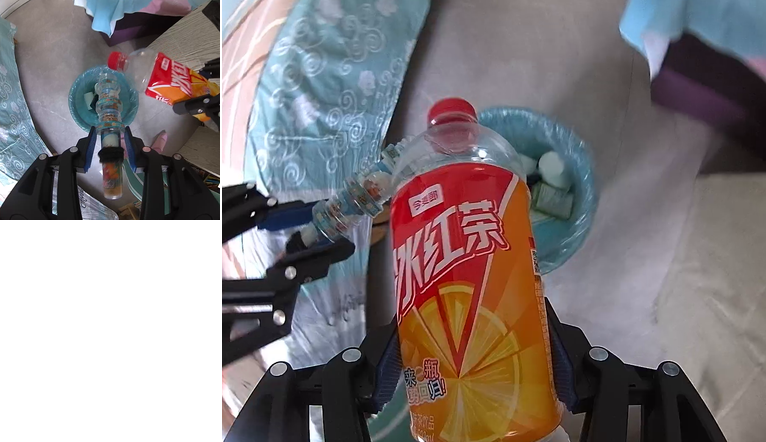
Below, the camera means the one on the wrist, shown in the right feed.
Of the large tea bottle at x=471, y=260 and the bin at x=585, y=167, which is a longer way from the camera?
bin
Looking at this photo, what's the depth of point x=615, y=75 (centimeters)? Number only.
49.6
Check: point x=461, y=371 nearer than 5 centimetres to camera? Write 1 for yes and 0 for no.
0
